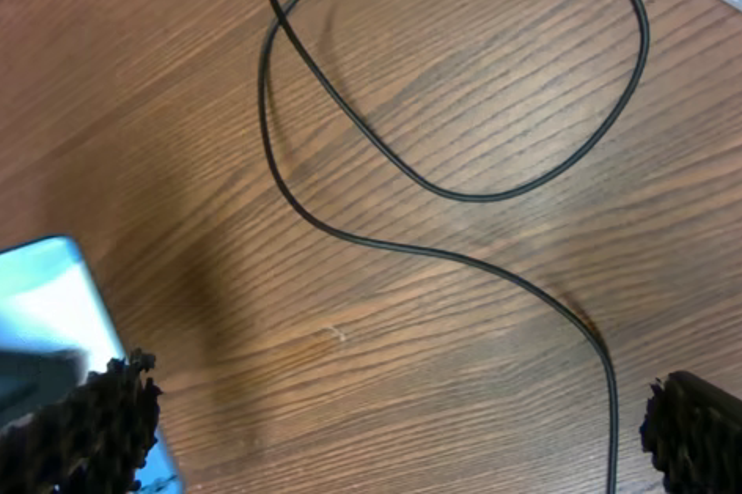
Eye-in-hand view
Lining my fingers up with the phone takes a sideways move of 0.19 metres left.
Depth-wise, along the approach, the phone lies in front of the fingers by 0.12 metres.
